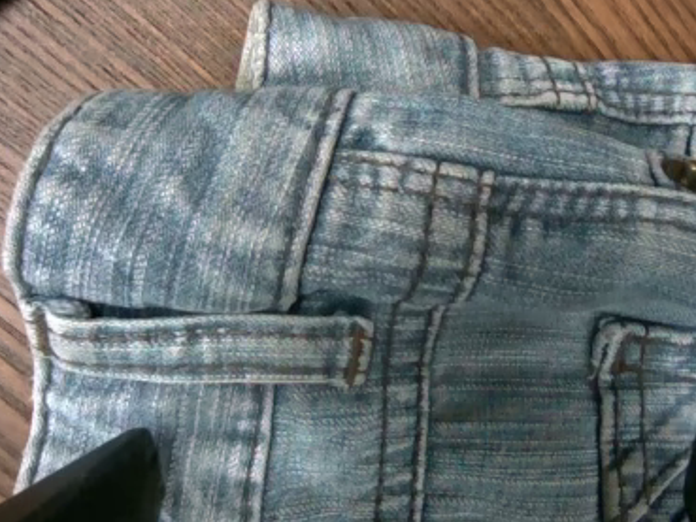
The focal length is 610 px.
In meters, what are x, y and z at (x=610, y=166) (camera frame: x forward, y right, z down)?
(0.103, 0.046, -0.017)

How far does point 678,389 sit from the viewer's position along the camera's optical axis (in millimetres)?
121

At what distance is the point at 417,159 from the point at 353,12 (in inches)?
1.56

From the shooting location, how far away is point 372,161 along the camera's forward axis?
0.099 m

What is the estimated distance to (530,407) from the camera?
0.121m

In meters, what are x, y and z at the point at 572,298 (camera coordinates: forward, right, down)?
(0.112, 0.042, 0.007)

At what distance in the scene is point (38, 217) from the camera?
10.4 cm

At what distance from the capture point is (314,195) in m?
0.098

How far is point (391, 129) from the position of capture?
9.9 cm

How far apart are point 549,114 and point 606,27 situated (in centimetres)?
2.4

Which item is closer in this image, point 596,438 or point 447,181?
point 447,181

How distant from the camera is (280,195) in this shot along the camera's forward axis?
3.86 inches

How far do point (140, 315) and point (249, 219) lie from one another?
2.6 cm

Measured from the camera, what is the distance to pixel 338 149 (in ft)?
0.324

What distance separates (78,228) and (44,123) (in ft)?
0.115

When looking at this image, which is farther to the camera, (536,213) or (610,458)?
(610,458)

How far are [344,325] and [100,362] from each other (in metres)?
0.042

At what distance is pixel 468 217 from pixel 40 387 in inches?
3.30

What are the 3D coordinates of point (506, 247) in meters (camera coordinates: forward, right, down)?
(0.103, 0.027, -0.002)

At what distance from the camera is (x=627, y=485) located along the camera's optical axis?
0.412ft

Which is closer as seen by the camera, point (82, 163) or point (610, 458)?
point (82, 163)
